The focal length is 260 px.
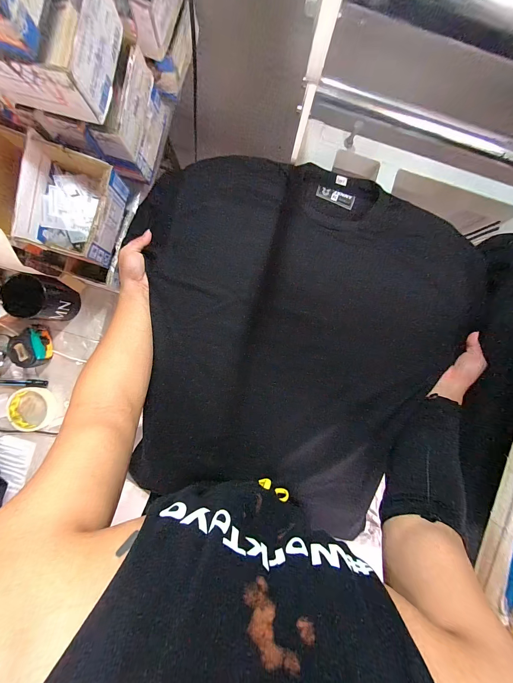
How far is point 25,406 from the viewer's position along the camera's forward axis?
23.03 inches

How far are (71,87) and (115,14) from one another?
0.148 meters

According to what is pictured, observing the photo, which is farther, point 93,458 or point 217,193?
point 217,193

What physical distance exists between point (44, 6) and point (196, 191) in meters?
0.249

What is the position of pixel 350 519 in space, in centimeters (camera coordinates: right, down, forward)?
(16.6, 31.6, 45.9)

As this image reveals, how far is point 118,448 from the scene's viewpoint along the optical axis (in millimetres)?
296

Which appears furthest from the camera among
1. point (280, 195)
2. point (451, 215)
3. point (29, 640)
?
point (451, 215)

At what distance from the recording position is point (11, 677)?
0.131 metres

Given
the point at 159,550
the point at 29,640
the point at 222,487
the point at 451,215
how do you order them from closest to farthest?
the point at 29,640 → the point at 159,550 → the point at 222,487 → the point at 451,215

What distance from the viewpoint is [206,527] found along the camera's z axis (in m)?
0.240

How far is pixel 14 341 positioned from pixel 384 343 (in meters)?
0.737

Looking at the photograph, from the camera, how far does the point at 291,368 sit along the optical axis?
1.594ft

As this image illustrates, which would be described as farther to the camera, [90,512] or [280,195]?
[280,195]

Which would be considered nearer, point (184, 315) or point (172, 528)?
point (172, 528)

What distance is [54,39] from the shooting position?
342mm

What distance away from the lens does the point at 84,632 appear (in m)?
0.150

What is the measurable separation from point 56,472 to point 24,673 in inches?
5.50

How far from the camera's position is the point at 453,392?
17.73 inches

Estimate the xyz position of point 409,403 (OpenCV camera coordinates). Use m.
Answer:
(0.270, 0.110, 0.459)

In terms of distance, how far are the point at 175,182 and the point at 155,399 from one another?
0.390m

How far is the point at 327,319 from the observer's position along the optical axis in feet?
1.595

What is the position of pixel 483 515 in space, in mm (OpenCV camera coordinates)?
(360, 275, 411)

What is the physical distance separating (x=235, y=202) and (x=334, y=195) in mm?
178
